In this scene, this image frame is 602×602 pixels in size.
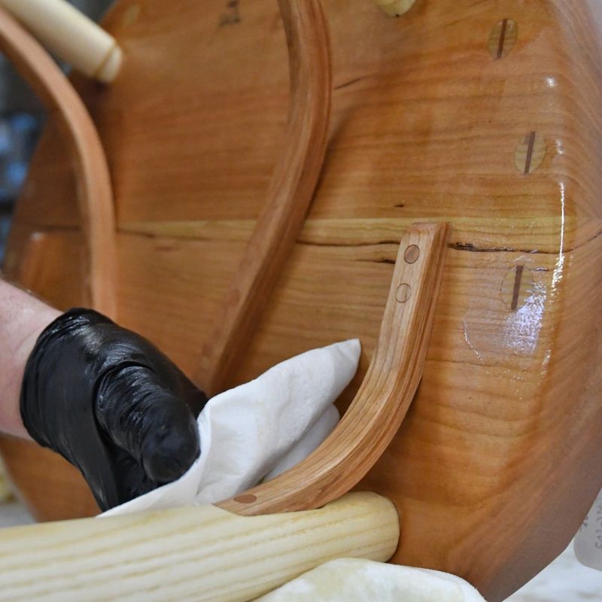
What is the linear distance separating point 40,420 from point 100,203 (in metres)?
0.36

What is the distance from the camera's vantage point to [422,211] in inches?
19.4

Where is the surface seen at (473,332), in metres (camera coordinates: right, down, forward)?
(0.10, 0.02, 0.45)

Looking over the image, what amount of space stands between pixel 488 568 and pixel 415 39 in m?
0.35

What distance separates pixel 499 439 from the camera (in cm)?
43

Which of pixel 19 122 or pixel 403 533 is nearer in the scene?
pixel 403 533

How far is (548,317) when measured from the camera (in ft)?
1.38

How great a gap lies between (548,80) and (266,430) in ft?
0.87

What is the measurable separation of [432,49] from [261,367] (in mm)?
259

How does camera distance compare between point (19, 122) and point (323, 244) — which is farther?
point (19, 122)

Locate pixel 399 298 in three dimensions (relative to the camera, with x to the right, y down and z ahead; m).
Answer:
(0.06, 0.00, 0.46)

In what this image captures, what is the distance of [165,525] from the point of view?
0.34 m

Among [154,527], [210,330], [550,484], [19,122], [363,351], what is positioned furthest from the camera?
[19,122]

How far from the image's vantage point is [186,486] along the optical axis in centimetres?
36

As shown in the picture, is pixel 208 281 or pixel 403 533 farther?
pixel 208 281

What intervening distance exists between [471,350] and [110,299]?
0.40 metres

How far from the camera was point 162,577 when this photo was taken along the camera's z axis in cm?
33

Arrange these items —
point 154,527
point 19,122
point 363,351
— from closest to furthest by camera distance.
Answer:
point 154,527 → point 363,351 → point 19,122

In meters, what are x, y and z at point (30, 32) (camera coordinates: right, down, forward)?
(-0.28, -0.28, 0.78)

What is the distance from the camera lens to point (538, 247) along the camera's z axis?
43cm

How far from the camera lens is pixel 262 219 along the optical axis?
0.57 meters

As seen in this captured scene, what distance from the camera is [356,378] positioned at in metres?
0.51

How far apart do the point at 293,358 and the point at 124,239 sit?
1.08 ft
